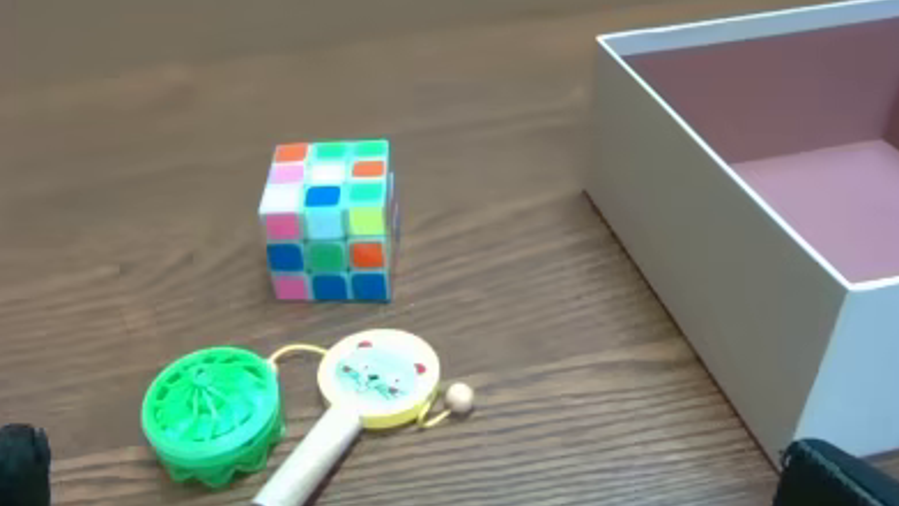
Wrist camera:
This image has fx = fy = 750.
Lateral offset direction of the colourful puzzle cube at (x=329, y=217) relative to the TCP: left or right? Left for the colourful puzzle cube at (x=329, y=217).
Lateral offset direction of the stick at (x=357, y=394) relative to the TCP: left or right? Left for the stick at (x=357, y=394).
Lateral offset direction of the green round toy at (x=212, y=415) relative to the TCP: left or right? Left for the green round toy at (x=212, y=415).
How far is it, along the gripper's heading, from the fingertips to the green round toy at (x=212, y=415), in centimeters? Approx. 14.6 centimeters.
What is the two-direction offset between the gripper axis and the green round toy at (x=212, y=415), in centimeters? Shift 7.7 centimeters left and 12.4 centimeters down.
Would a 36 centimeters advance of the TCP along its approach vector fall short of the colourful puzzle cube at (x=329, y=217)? Nope.
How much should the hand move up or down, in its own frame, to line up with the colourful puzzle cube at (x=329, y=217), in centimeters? Shift 7.9 centimeters down.
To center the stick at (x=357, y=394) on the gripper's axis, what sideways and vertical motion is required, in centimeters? You'd move 2.4 centimeters left and 12.9 centimeters down.
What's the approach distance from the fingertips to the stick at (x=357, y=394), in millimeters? I'd say 163 millimeters.
